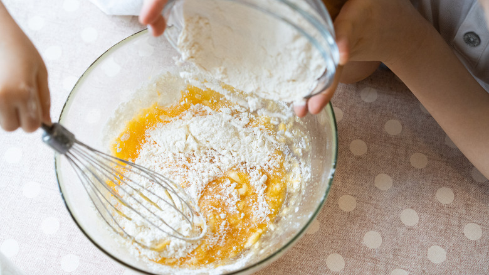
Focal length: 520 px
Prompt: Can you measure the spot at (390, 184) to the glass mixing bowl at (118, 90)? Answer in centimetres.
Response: 28.3

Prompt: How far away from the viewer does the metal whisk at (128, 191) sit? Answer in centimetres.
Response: 48.3

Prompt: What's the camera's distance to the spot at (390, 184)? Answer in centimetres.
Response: 51.8

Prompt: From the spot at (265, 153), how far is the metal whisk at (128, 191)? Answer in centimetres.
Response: 13.3

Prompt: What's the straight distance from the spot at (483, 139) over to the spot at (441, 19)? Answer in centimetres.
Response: 13.0

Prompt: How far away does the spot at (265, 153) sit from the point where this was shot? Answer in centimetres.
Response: 50.2

